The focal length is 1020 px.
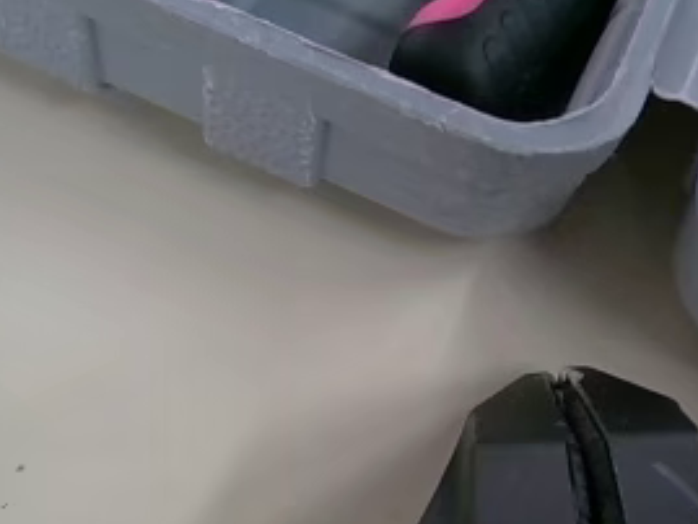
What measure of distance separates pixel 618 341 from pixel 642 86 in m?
0.027

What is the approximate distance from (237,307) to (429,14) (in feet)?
0.112

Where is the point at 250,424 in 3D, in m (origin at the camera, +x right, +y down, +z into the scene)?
(-0.009, 0.015, 0.097)

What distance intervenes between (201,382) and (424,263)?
26 millimetres

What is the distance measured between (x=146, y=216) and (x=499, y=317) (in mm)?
38

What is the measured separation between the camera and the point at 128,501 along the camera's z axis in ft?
0.304

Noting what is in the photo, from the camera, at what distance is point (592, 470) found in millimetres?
75

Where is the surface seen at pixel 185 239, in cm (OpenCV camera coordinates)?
(-1.6, -0.2, 10.7)

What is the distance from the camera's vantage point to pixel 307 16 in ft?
0.392

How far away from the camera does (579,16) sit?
10.8cm

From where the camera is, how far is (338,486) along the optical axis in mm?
95

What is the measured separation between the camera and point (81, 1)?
0.097m

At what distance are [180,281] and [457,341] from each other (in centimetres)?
2.8

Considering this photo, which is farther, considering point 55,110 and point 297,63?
point 55,110

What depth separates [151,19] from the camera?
94mm

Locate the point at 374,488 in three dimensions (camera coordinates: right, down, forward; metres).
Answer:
(0.003, 0.021, 0.095)

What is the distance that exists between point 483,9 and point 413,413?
0.040 metres

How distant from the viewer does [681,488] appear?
69 mm

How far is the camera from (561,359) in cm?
10.4
